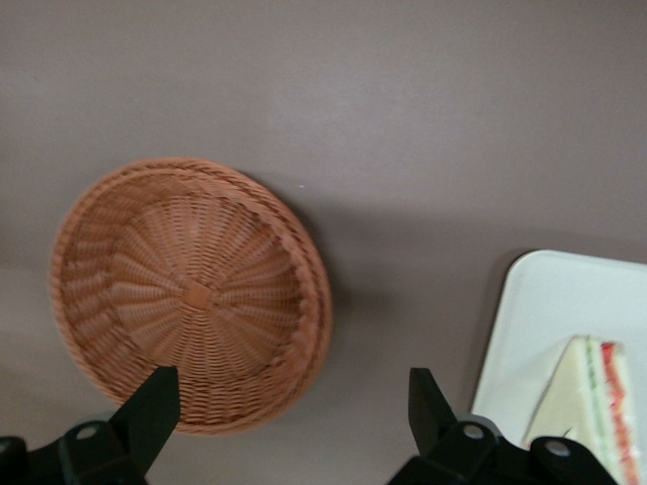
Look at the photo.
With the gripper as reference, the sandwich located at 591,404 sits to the right.
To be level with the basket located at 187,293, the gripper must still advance 27 cm.
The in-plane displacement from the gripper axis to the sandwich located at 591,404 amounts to 28 cm to the right and 14 cm down.
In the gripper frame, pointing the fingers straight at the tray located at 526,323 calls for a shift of 22 cm to the right and 7 cm down.
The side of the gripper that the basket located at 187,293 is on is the left.
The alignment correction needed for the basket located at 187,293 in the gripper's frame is 14 cm to the left and 4 cm down.
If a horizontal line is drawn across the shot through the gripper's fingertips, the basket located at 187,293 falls above it.
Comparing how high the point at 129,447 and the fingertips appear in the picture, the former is lower.
